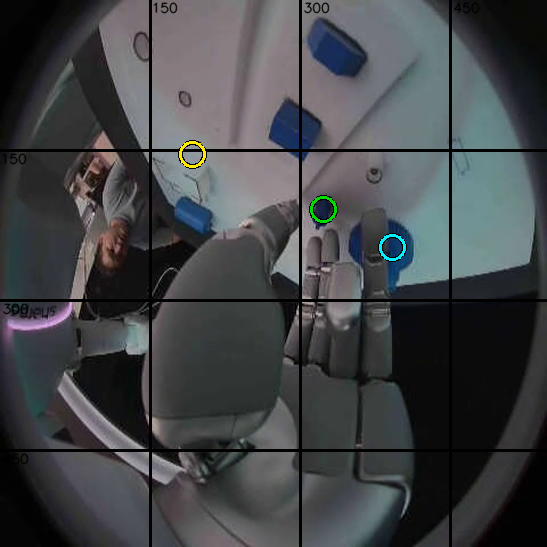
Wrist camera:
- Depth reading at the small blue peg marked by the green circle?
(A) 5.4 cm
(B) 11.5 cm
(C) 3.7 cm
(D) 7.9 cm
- B
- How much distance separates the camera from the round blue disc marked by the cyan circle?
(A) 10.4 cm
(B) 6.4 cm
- A
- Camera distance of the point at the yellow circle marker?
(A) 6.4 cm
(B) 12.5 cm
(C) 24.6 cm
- B
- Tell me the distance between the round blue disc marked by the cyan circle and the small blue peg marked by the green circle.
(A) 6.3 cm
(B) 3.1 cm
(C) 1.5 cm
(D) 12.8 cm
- A
